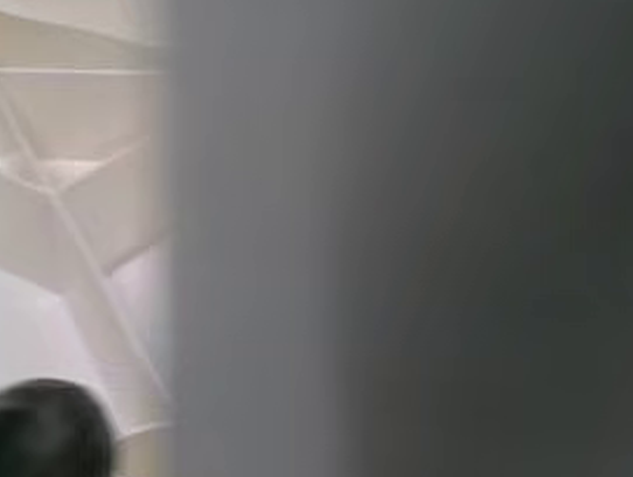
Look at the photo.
- Pixel (547, 3) is how far from the camera?
- ~7.9 centimeters.
- Please compute the straight-line distance between pixel (370, 249) and pixel (547, 3).
- ~2.5 centimeters.
- How much distance separates the camera from pixel (550, 139)?
- ~7.8 centimeters.
- How far from the camera would you say pixel (377, 246) is?
- ~8.7 centimeters.
- Could you work out the distance between pixel (550, 139) and pixel (337, 92)?
- ~2.3 centimeters.
- i need the depth for pixel (472, 211)
- ~8.1 centimeters.
- Looking at this photo, what's the depth of pixel (337, 92)?
- ~9.3 centimeters.
- Check whether the distance from the camera to pixel (370, 249) exceeds 4 centimeters.
- Yep.
